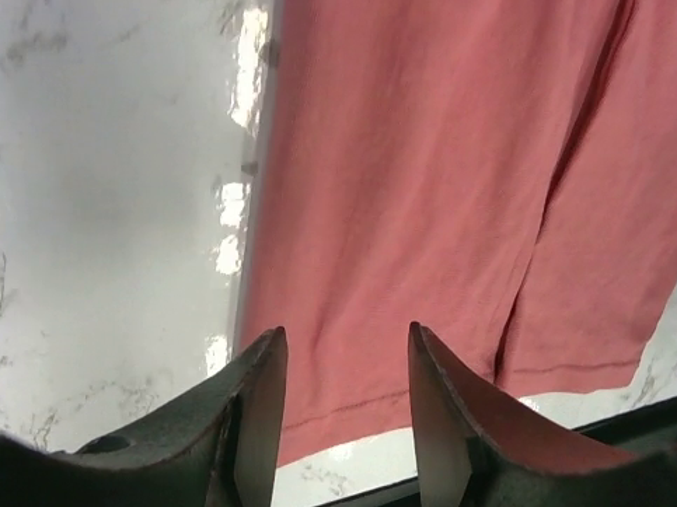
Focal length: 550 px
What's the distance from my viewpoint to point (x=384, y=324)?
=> 23.2 centimeters
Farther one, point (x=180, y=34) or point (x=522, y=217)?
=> point (x=522, y=217)
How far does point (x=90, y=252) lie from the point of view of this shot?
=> 16.2 centimeters
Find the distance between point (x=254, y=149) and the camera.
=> 16.8 centimeters
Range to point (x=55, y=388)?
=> 17.9 centimeters
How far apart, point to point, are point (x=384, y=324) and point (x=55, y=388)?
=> 12.5 centimeters
